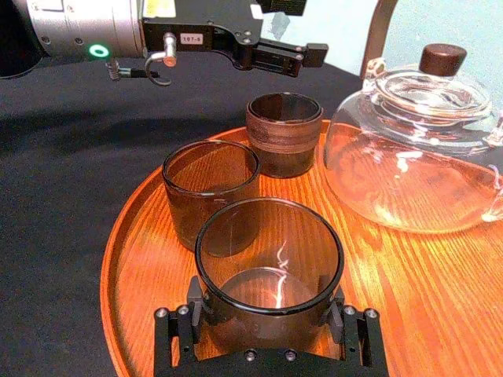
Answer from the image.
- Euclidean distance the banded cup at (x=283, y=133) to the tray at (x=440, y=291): 165 millimeters.
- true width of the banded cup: 67 millimeters.
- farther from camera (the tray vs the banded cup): The banded cup.
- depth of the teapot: 205 millimeters.
